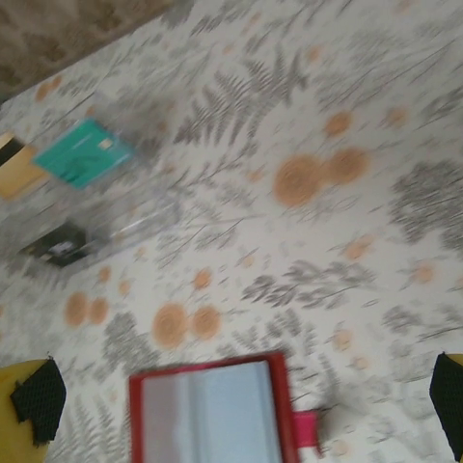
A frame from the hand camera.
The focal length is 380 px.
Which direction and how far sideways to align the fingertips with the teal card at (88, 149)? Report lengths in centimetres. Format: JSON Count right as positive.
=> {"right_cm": -14.5}
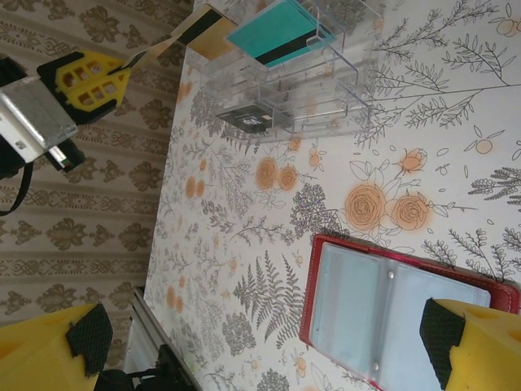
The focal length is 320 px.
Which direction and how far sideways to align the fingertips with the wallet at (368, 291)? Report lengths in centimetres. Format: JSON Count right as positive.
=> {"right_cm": 8.2}
